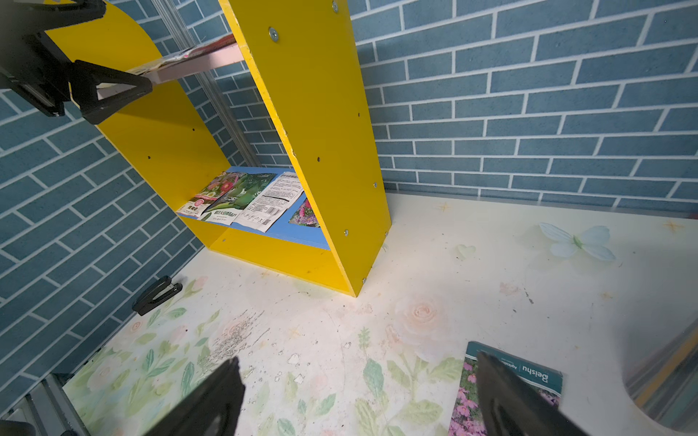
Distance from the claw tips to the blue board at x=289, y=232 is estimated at 0.376 metres.
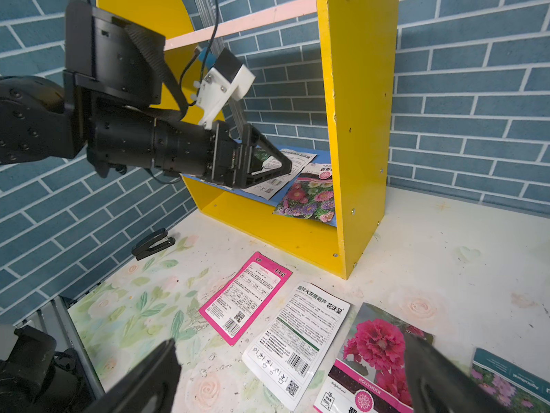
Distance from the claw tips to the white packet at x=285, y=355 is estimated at 0.330 metres.
